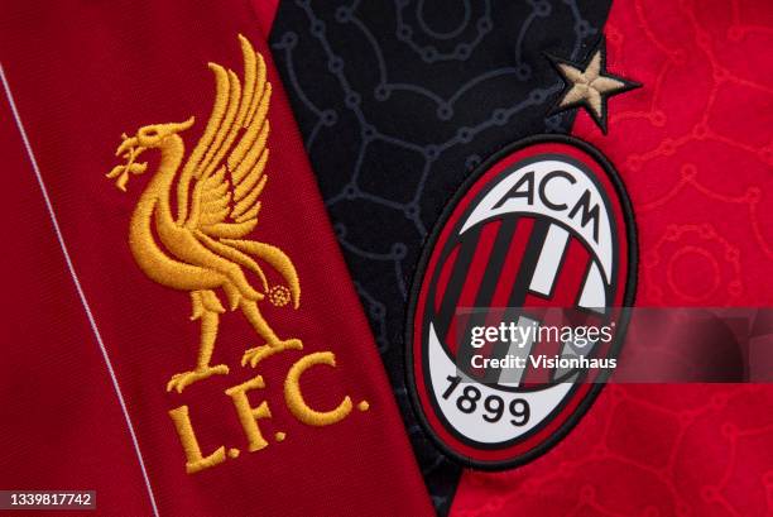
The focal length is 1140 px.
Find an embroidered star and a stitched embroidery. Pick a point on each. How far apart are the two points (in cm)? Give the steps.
Embroidered star: at (589, 85), depth ≈ 25.6 cm
Stitched embroidery: at (221, 252), depth ≈ 24.1 cm
Difference in the image plane ≈ 8.9 cm
Depth difference = 25.6 − 24.1 = 1.5 cm
Straight-line distance = √(difference in the image plane² + depth difference²) = √(8.9² + 1.5²) = 9.0 cm
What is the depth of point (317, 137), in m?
0.252
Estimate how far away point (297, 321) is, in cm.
24.5
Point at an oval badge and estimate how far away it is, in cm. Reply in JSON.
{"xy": [498, 286], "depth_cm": 25.4}
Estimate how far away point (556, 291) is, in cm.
25.3
